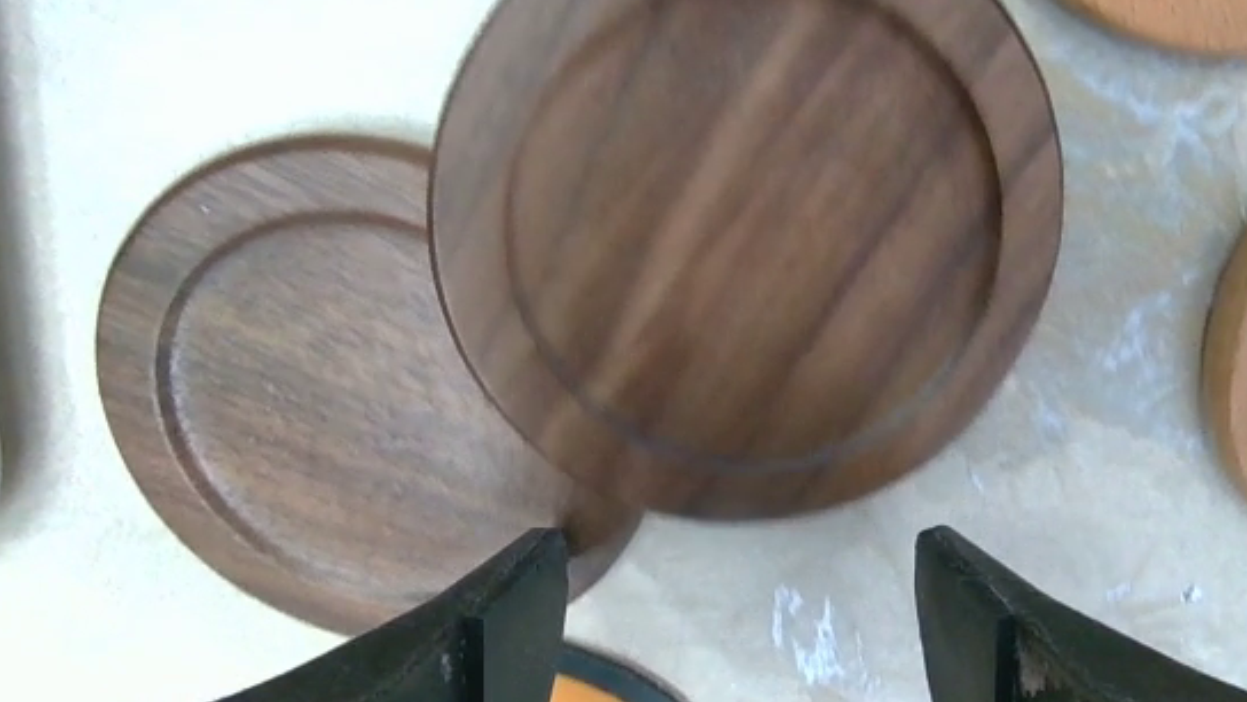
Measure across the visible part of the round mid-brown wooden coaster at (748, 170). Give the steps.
Physical span ≈ 8.9 cm
Edge pixels: (432, 201), (1060, 201)
Apparent span = 1060 − 432 = 628 px
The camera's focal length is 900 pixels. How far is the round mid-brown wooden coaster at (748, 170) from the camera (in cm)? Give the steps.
Distance from the camera = focal length × physical span ÷ apparent span = 900 × 8.9 ÷ 628 = 12.8 cm
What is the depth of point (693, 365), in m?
0.139
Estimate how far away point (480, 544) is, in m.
0.161
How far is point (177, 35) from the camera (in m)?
0.124
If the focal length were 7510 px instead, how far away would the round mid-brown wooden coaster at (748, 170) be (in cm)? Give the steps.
Distance from the camera = focal length × physical span ÷ apparent span = 7510 × 8.9 ÷ 628 = 106.4 cm
